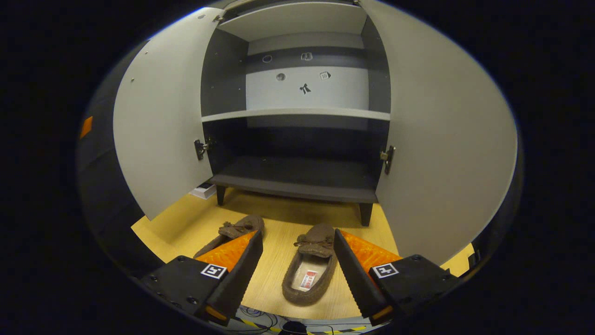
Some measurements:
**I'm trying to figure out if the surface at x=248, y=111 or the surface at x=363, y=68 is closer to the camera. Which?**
The surface at x=248, y=111

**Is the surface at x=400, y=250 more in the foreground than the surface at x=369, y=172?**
Yep

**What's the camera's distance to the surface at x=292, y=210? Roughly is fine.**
About 17 inches

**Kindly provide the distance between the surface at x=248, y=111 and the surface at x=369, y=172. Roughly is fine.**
About 15 inches

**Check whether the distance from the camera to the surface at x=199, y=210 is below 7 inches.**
Nope

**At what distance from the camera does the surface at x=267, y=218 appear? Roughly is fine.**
About 16 inches

